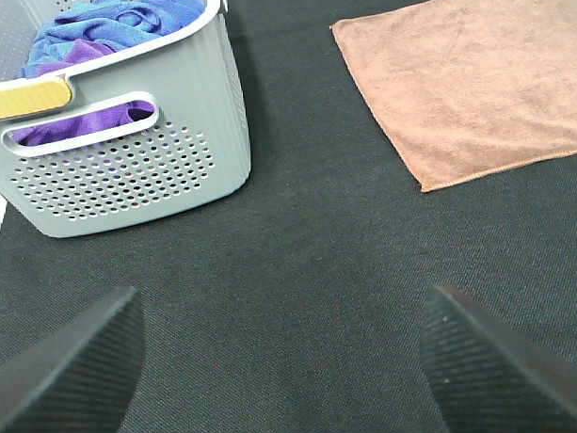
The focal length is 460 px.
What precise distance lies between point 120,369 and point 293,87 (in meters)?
0.518

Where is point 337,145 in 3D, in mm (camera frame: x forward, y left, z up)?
(509, -54, 78)

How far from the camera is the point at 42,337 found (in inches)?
16.35

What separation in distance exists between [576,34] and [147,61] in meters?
0.518

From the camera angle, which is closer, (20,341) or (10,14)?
(20,341)

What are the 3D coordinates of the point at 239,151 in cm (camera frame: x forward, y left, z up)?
(45.4, 4.8, 6.4)

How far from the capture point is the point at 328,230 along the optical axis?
442mm

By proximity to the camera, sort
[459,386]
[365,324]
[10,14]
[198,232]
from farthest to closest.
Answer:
[10,14] > [198,232] > [365,324] > [459,386]

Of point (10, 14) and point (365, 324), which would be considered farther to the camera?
point (10, 14)

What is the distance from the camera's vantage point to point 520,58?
55.1 cm

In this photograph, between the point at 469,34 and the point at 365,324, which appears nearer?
the point at 365,324

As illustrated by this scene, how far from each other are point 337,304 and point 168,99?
218 mm

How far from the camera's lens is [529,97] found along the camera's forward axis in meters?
0.511

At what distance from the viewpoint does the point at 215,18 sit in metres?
0.357

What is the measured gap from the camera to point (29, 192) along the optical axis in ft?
1.346

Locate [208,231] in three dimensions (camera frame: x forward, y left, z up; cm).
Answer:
(46.1, 8.0, -1.4)

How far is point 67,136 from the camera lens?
1.344ft

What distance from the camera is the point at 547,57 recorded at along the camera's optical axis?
546 millimetres

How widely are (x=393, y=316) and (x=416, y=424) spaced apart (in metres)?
0.080

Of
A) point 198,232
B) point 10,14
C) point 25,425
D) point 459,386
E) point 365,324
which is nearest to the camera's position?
point 25,425

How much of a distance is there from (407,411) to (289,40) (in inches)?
19.70

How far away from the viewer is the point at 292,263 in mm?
426

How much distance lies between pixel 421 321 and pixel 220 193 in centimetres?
22.5
